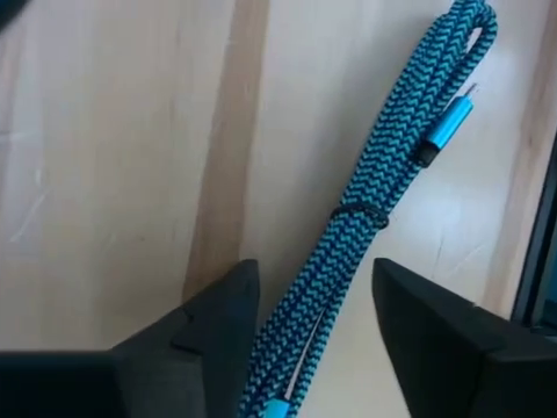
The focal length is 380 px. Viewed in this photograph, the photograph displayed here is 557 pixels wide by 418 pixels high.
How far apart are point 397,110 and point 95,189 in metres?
0.081

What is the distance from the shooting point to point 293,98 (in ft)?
0.343

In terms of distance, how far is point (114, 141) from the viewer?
3.51 inches

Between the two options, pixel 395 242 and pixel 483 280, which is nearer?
pixel 395 242

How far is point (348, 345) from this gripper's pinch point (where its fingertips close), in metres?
0.030

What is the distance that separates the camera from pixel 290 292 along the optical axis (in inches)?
4.01

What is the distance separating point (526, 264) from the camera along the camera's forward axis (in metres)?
0.156

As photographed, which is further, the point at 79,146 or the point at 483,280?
the point at 483,280

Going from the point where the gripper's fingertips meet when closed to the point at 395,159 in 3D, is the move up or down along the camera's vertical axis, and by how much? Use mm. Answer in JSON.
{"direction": "up", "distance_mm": 34}

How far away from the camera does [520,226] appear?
0.498ft

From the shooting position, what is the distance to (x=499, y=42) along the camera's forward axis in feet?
0.431

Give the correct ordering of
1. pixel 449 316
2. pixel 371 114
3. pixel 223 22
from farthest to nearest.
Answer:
pixel 371 114, pixel 223 22, pixel 449 316

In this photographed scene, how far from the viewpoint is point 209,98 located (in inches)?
3.78

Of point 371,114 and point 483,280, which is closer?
point 371,114

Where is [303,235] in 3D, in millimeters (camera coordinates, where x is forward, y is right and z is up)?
(113, 7, -8)

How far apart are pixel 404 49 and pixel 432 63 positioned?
1.5 cm

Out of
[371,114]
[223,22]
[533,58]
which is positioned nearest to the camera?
[223,22]

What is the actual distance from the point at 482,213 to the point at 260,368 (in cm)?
10.1

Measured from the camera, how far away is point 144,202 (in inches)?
3.69

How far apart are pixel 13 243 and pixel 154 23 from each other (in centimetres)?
6.0

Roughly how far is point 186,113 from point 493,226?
0.123 metres

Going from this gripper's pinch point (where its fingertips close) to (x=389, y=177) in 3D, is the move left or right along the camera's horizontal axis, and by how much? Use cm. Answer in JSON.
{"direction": "right", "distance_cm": 1.9}

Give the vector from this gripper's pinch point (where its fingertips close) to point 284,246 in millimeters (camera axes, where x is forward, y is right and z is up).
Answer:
(1, -9, 9)

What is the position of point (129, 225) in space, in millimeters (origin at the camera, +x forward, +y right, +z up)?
(93, -37, -4)

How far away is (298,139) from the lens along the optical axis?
10.7 centimetres

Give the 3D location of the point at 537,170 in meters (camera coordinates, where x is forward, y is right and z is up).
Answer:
(0.151, 0.106, 0.016)

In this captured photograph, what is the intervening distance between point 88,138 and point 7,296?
1.59 inches
